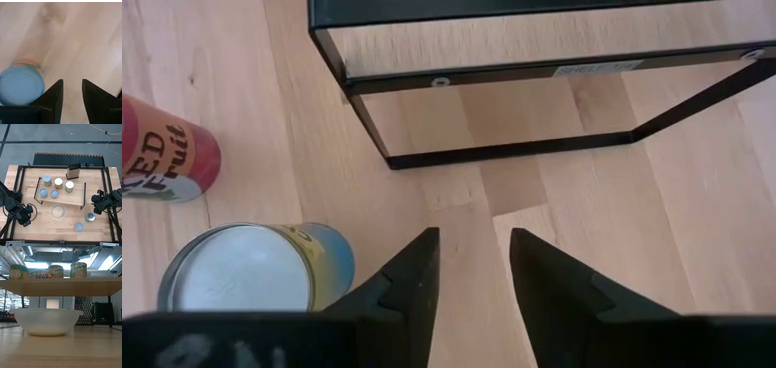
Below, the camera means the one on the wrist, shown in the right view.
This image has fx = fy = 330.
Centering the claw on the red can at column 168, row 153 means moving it 183 mm to the left and 3 mm up.
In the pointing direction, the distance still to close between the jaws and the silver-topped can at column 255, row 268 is 33 mm.
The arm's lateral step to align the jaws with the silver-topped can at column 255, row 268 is 101 mm to the left.
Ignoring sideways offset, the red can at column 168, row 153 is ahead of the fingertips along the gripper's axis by 99 mm.
